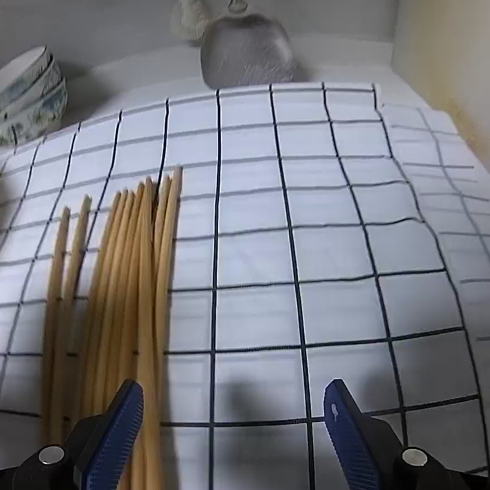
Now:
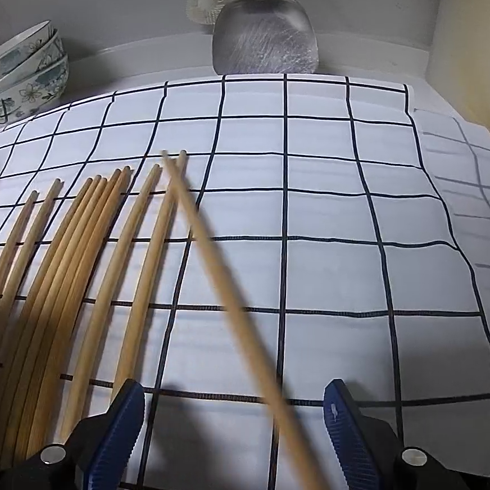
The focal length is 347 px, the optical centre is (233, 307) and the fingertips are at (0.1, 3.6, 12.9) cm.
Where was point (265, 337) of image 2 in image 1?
[285, 304]
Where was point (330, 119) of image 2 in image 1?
[312, 123]
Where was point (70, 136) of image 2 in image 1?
[87, 155]
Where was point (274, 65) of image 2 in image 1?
[257, 74]
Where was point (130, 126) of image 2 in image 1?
[141, 142]
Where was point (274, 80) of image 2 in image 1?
[261, 91]
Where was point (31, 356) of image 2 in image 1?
[104, 343]
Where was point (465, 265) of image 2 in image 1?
[431, 234]
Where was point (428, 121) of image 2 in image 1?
[395, 115]
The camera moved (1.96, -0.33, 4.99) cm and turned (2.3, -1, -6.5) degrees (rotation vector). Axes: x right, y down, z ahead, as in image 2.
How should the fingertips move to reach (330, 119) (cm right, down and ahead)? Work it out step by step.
Match in image 1: (312, 123)
Lens distortion: large, but it has little effect on this depth
Corrected for the turn = (312, 123) rotated by (-2.3, 1, 6.5) degrees = (336, 150)
Parallax in y = 150 - 119 = 31 px
Pixels from centre = 150 - 307 = -157 px
Depth = (focal length · move down - pixels from centre · move ahead) / parallax = (347 · (-0.33) - (-157) · 4.99) / 31 = (-114.51 - (-783.43)) / 31 = 668.92 / 31 = 21.6 cm
Right of the camera ≈ 7.0 cm
Down from the camera ≈ -13.5 cm
From the fingertips = (right, down, depth) - fingertips = (7.0, -13.5, 21.6) - (0.1, 3.6, 12.9) = (6.9, -17.1, 8.7) cm
Is that point where the fingertips would close? no
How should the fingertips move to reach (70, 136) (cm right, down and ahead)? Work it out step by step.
Match in image 1: (87, 155)
Lens distortion: too large to triangulate
Estimated depth ≈ 23.5 cm
Right of the camera ≈ -13.3 cm
Down from the camera ≈ -13.9 cm
From the fingertips = (right, down, depth) - fingertips = (-13.3, -13.9, 23.5) - (0.1, 3.6, 12.9) = (-13.4, -17.5, 10.6) cm
Is that point where the fingertips would close? no
